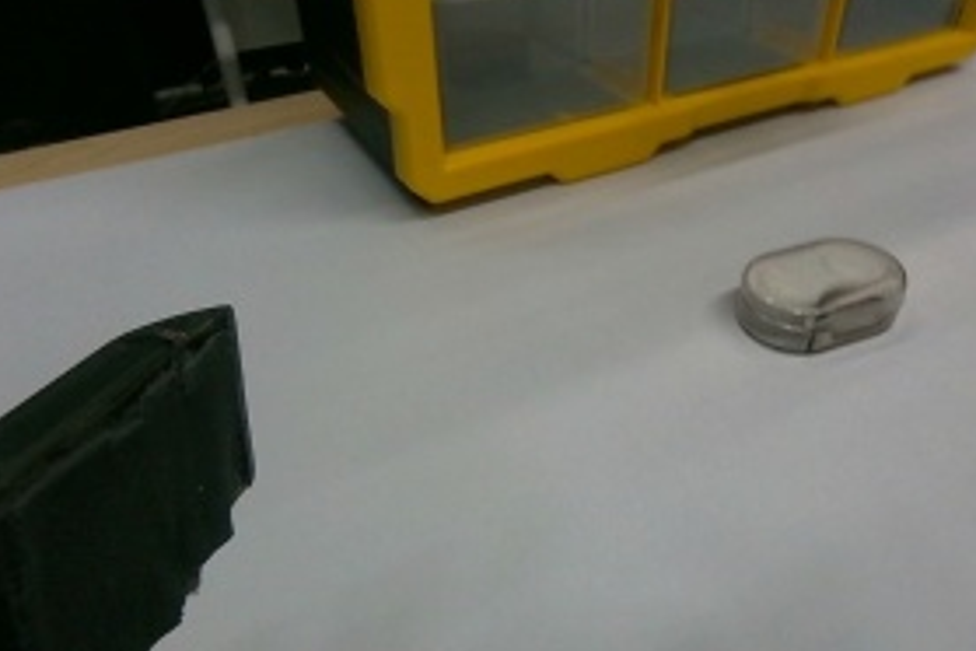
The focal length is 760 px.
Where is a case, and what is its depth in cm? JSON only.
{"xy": [823, 295], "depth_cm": 27.0}
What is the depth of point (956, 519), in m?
0.21
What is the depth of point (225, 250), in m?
0.32
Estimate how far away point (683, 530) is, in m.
0.21
